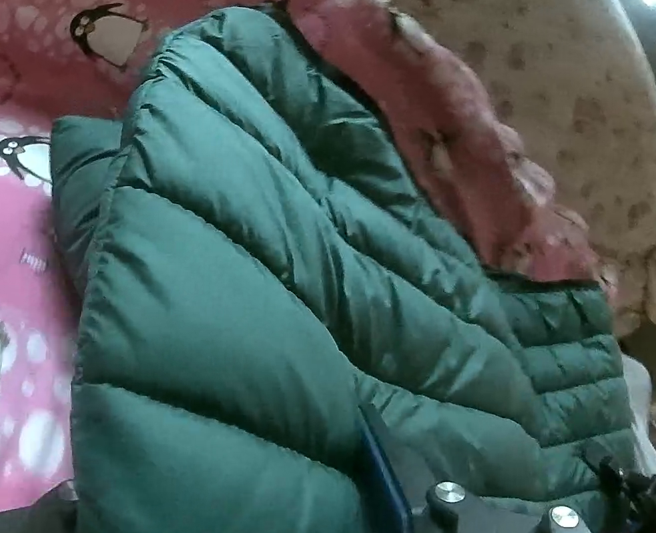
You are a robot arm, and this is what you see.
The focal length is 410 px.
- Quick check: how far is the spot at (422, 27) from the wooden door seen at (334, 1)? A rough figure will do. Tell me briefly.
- I can't tell, because I don't see any wooden door.
